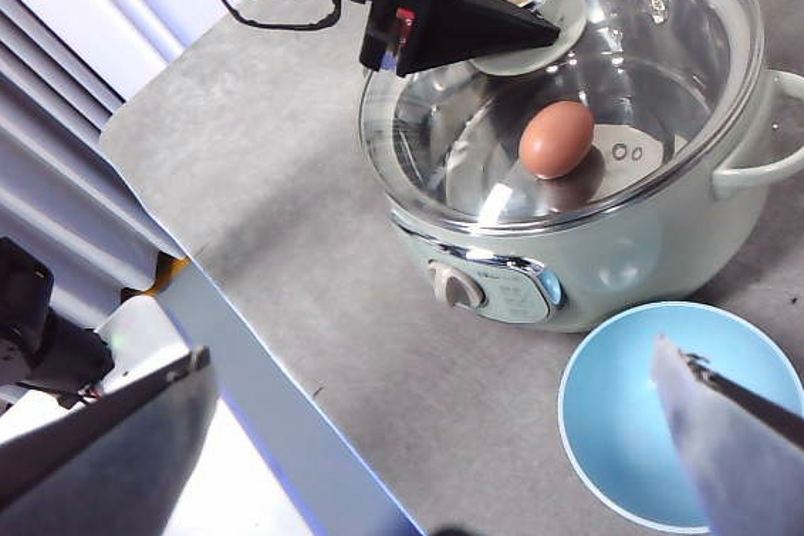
Q: What's the z-distance of the knob @ (453, 286) from the camera, in mm? Tell me briefly.
A: I'd estimate 375 millimetres.
Q: how far is the brown egg @ (558, 135) off the gripper centerline, left or right, in mm? Tell me briefly.
A: I'd say 77 millimetres to the right.
Q: How far should you strafe to line up with the knob @ (453, 286), in mm? Tell me briefly.
A: Probably 8 millimetres to the right.
